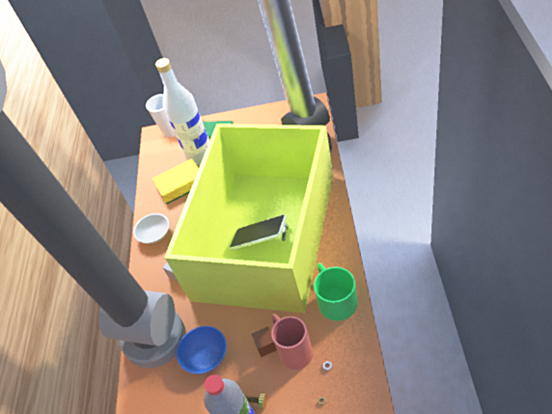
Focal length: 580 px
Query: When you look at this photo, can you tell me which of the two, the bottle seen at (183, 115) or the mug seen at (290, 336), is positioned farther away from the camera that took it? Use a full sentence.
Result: Seen from the camera, of the bottle seen at (183, 115) and the mug seen at (290, 336) the further one is the bottle.
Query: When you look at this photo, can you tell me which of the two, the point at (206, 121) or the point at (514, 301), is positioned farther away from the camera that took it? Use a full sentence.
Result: Seen from the camera, of the point at (206, 121) and the point at (514, 301) the further one is the point at (206, 121).
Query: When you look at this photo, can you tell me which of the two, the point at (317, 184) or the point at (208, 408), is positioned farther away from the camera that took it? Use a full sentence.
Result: Seen from the camera, of the point at (317, 184) and the point at (208, 408) the further one is the point at (317, 184).
